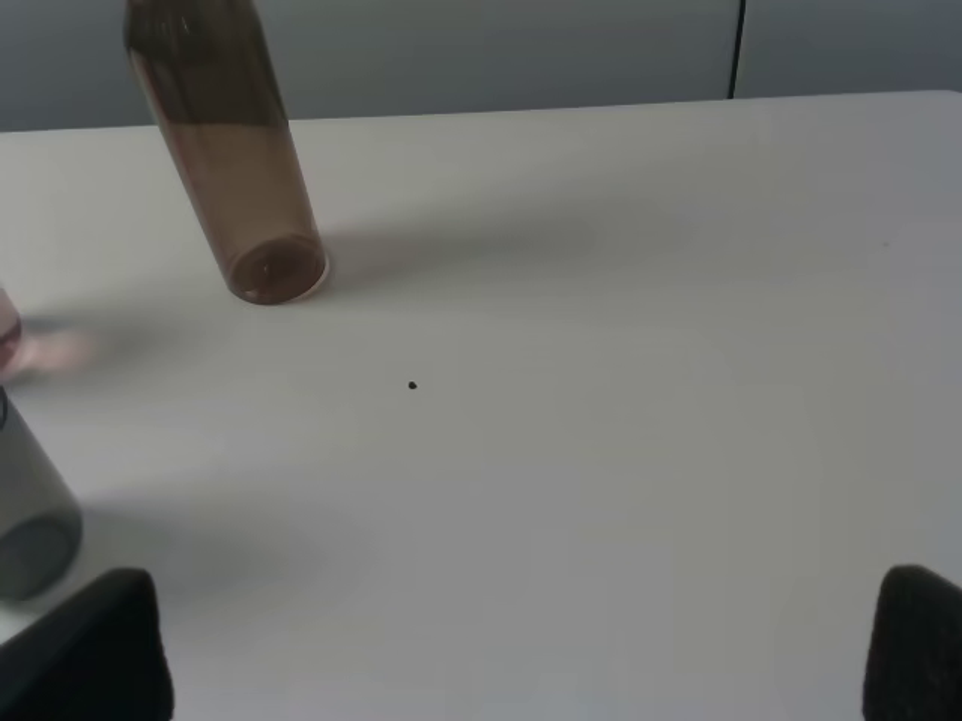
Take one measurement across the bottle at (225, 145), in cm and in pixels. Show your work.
Real span ≈ 6.2 cm
Edges: (173, 160), (289, 128)
Span in the image = √((289 − 173)² + (160 − 128)²) = 120 px
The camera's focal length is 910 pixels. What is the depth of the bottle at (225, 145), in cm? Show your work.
Depth = focal length × real span ÷ span in the image = 910 × 6.2 ÷ 120 = 47.0 cm
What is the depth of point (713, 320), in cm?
51.4
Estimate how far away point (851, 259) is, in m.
0.542
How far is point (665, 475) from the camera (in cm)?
44.4
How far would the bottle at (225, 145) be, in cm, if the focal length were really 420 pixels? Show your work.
Depth = focal length × real span ÷ span in the image = 420 × 6.2 ÷ 120 = 21.7 cm
